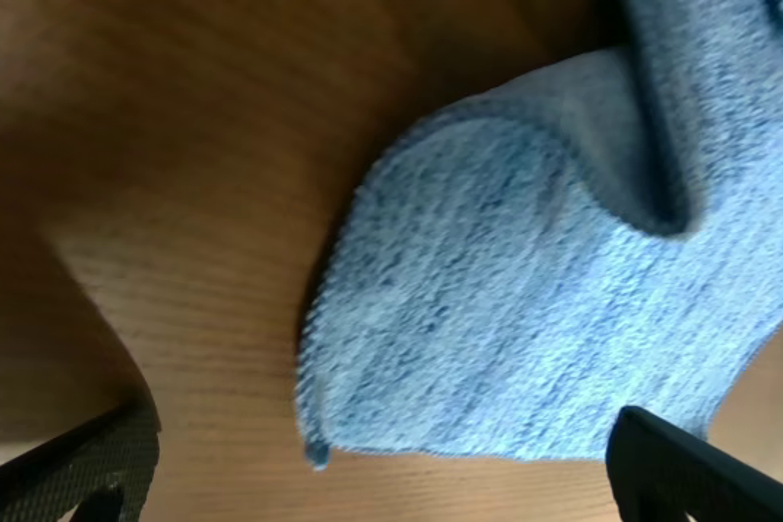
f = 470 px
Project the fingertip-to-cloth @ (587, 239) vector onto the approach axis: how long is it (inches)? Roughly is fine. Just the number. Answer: 2
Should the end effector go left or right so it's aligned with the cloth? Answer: right
